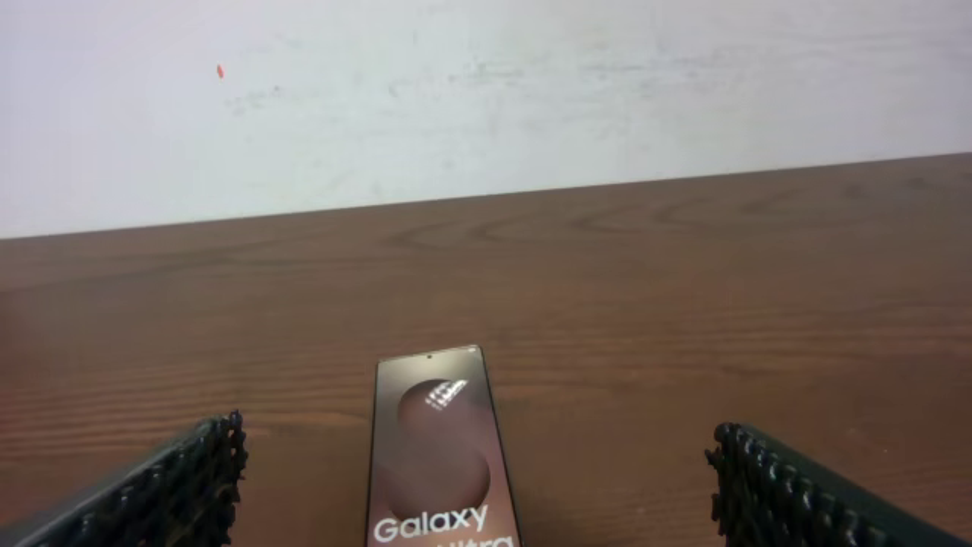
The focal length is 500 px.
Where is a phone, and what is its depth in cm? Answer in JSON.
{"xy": [441, 496], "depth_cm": 26.4}
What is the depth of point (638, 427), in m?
0.303
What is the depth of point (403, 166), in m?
0.585
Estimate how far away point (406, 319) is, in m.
0.409
